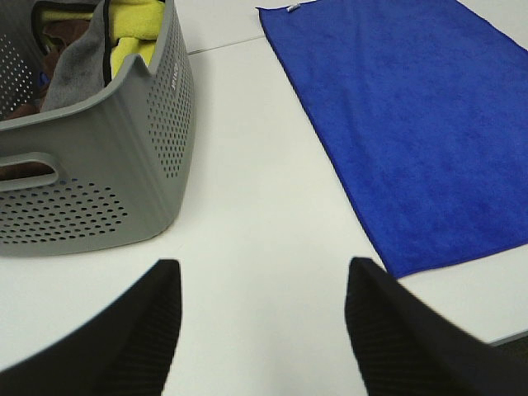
> Would cropping away the left half of this picture keep the part of the grey cloth at pixel (x=73, y=70) in view?
no
> Where would the grey cloth at pixel (x=73, y=70) land, top or bottom, once the image is given a quarter-turn clockwise?
top
